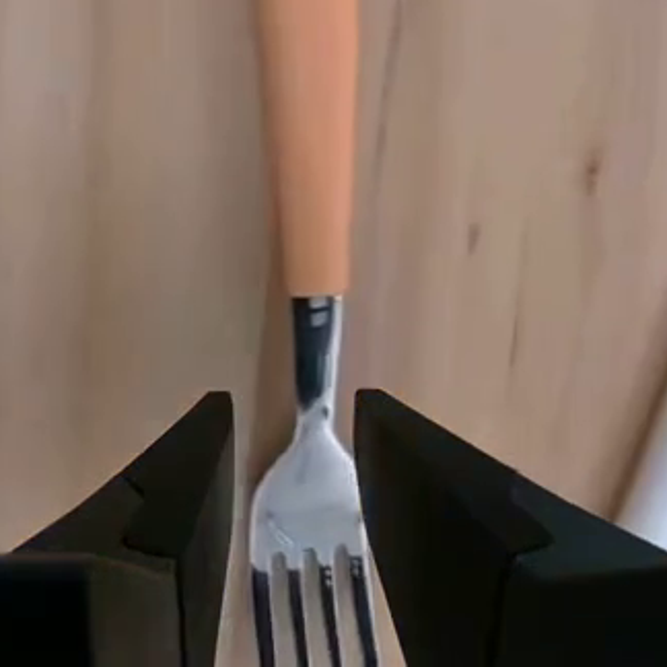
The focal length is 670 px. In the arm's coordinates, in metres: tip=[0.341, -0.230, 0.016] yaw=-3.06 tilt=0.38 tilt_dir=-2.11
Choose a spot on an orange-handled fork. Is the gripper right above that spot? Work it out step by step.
Orange-handled fork: pixel (303, 171)
Where the gripper would land: (270, 390)
Error right in the picture: about 0.003 m
Error up in the picture: about 0.040 m
Picture right, in the arm's axes = (cos(yaw), sin(yaw)) = (cos(-3.06), sin(-3.06)) = (-0.997, -0.082)
Picture up, in the arm's axes = (-sin(yaw), cos(yaw)) = (0.082, -0.997)
Move = error right * picture right + error up * picture up = 0.003 * (-0.997, -0.082) + 0.040 * (0.082, -0.997) = (0.000, -0.040) m
Goal = tip + move = (0.341, -0.230) + (0.000, -0.040) = (0.341, -0.270) m
Distance to move = sqrt(0.000^2 + (-0.040)^2) = 0.040 m
Lined up (within 0.02 m)? 0.040 >= 0.02, so no
